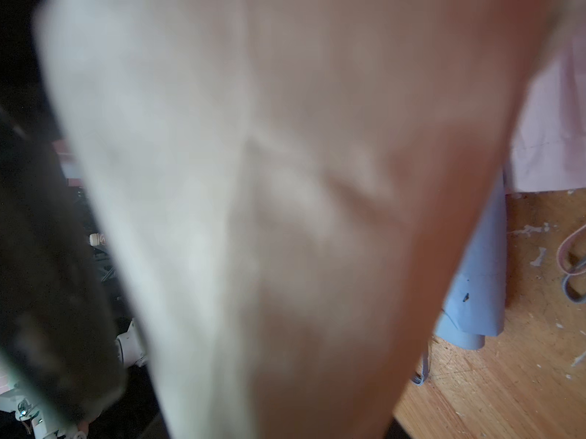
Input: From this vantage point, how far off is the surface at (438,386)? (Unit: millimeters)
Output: 259 mm
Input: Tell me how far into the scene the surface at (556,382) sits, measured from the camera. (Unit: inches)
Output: 8.1 in
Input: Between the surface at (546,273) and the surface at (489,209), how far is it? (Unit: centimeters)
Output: 7.1 cm
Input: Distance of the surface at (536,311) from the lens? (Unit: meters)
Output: 0.210 m
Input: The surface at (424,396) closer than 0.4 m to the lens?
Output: yes
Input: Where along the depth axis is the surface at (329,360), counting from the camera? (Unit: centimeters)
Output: 5.6 cm
